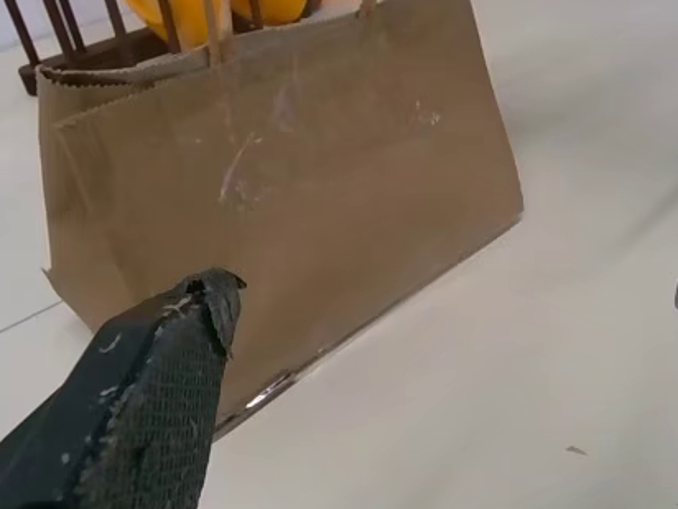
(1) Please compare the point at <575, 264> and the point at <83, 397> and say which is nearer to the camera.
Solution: point at <83, 397>
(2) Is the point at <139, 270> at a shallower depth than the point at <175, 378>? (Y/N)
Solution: N
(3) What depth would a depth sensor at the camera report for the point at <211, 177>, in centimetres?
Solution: 24.1
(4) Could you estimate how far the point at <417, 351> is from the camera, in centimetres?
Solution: 27.6
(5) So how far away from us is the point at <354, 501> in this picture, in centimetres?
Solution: 22.5
